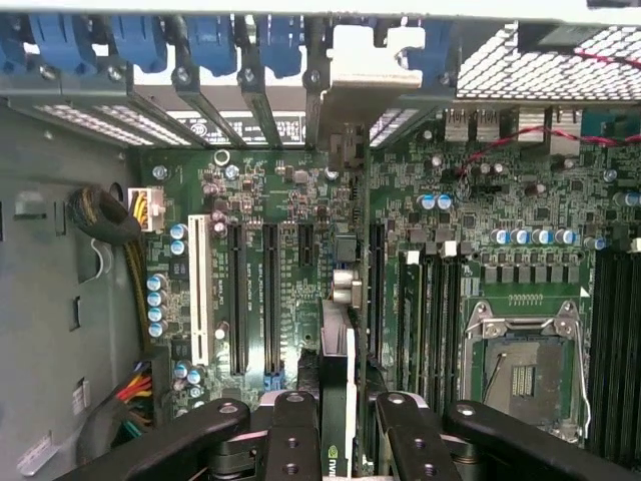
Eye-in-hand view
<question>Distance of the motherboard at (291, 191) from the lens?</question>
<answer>The depth is 23.3 cm.</answer>
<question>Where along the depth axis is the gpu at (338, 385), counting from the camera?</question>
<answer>About 12.8 cm.</answer>
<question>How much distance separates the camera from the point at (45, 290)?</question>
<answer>15.6 cm or so.</answer>
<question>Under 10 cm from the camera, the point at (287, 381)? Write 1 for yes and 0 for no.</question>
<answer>0</answer>
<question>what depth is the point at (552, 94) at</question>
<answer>Approximately 18.7 cm.</answer>
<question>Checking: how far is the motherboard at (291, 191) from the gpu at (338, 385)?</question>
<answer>approx 13.2 cm</answer>
